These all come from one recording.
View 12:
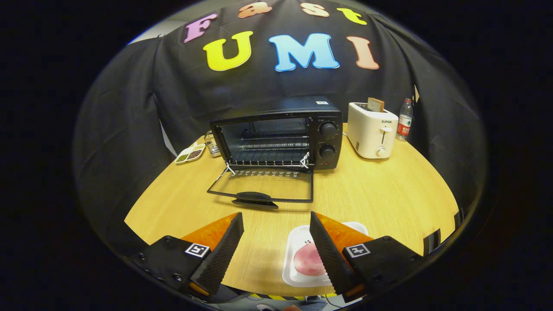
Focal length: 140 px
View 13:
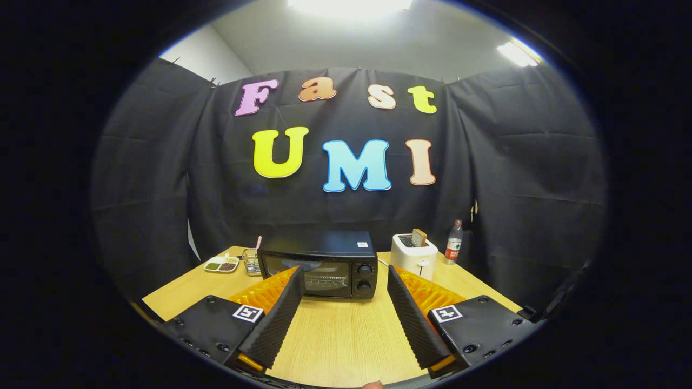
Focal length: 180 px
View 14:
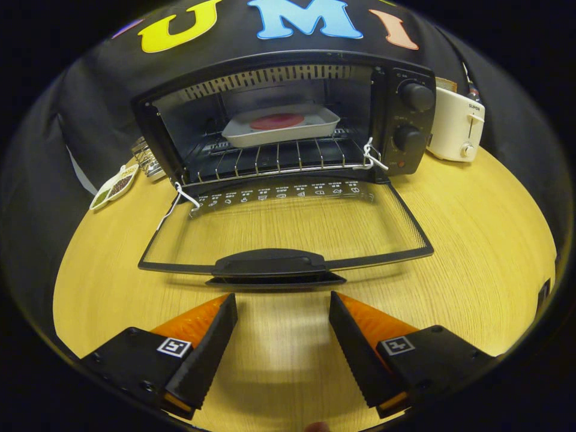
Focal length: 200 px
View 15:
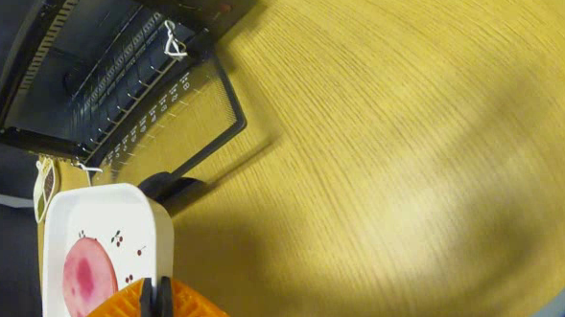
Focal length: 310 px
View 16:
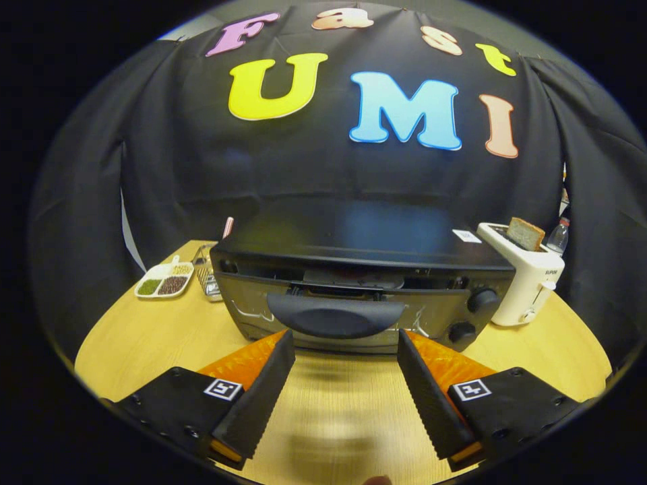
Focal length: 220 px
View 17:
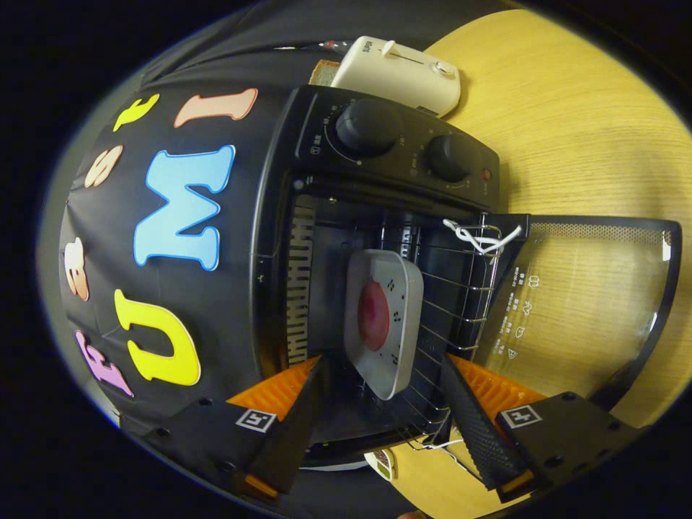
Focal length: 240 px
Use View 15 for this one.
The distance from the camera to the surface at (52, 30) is nineteen centimetres.
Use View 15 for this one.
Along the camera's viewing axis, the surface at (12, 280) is fifty-seven centimetres out.
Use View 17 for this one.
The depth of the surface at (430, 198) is thirteen centimetres.
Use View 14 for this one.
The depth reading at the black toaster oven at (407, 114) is fourteen centimetres.
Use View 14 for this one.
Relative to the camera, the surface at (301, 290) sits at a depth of fifteen centimetres.
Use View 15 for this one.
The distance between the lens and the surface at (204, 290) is twenty-six centimetres.
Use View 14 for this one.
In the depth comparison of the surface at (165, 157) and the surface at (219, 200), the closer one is the surface at (165, 157).
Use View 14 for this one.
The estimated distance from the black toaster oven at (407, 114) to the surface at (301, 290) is twenty-two centimetres.
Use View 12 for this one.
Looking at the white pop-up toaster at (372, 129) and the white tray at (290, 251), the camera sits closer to the white tray.
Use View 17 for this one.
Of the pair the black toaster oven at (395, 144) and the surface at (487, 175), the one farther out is the surface at (487, 175).
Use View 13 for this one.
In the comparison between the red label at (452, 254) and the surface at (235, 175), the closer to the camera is the red label at (452, 254).
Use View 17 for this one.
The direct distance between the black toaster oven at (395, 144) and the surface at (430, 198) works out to four centimetres.
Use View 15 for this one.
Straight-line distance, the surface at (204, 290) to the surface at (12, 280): seventy-six centimetres.
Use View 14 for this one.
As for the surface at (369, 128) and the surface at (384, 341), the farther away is the surface at (369, 128).
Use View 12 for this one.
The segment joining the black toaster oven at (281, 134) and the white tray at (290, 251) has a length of forty-three centimetres.
